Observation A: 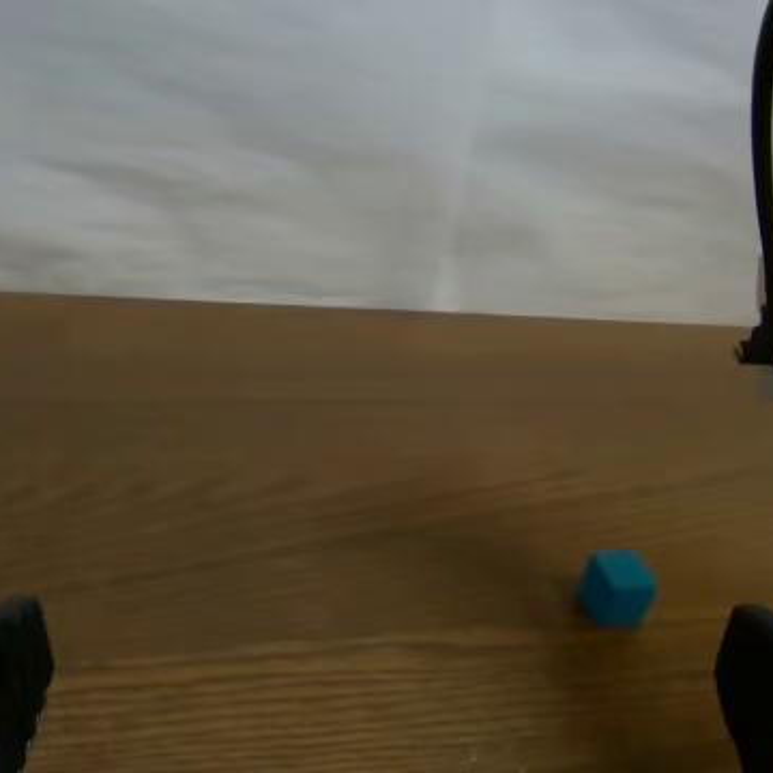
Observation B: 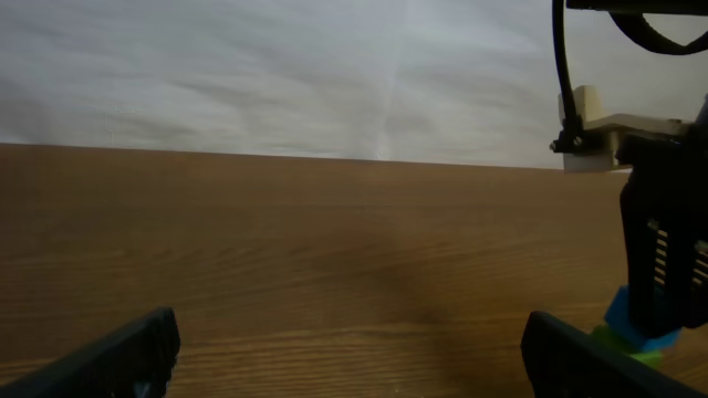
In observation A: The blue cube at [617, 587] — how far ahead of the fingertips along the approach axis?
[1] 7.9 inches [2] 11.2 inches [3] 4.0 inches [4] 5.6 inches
[1]
